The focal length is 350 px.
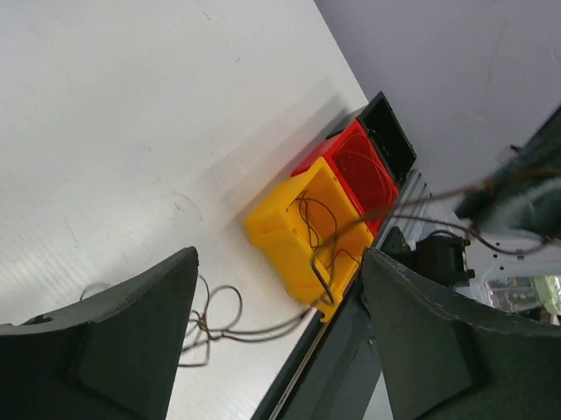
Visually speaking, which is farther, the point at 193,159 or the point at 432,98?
the point at 432,98

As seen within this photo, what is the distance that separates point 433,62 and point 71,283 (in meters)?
0.702

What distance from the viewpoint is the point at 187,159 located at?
15.57 inches

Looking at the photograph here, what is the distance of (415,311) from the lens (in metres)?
0.090

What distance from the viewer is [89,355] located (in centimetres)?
6.7

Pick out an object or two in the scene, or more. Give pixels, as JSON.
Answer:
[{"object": "cables", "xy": [438, 197]}]

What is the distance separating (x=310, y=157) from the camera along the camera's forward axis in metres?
0.524

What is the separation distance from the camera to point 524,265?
460 mm

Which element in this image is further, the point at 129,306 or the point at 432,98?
the point at 432,98

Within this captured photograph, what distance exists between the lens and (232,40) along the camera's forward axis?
485mm

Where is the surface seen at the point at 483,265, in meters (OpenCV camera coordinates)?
(0.289, 0.072, 0.490)

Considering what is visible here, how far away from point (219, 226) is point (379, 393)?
0.372 meters

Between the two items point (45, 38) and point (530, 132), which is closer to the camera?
point (45, 38)

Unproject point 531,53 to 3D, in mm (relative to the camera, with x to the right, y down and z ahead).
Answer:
(425, -276, 580)

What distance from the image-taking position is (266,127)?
49.5 centimetres

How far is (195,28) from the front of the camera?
44.5cm

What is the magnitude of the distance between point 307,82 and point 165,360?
55.6cm

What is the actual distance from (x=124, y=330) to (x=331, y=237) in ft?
1.458
